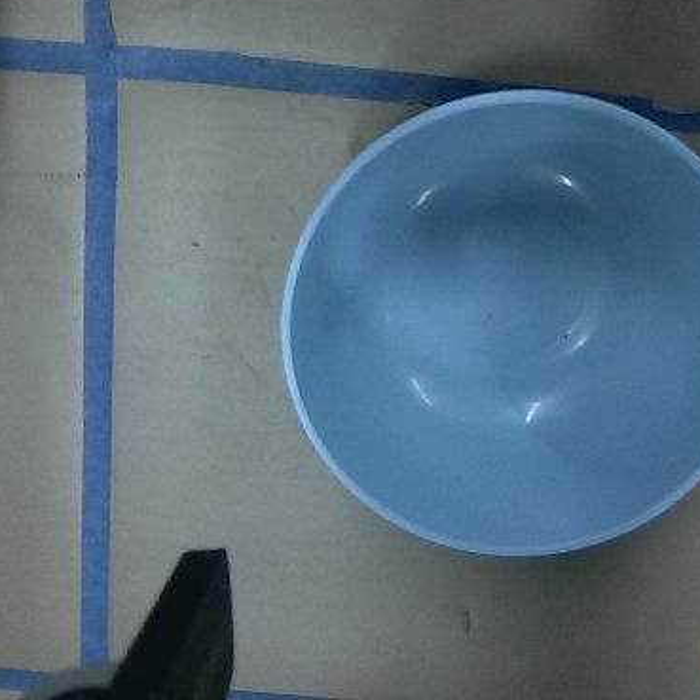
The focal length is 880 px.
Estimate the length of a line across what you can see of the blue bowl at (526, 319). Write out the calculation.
True size ≈ 13.6 cm
Edges: (525, 92), (525, 554)
Size in pixels = 554 - 92 = 462 px
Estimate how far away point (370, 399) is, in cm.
27.7
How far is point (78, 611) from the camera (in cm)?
32.8
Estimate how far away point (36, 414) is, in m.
0.308
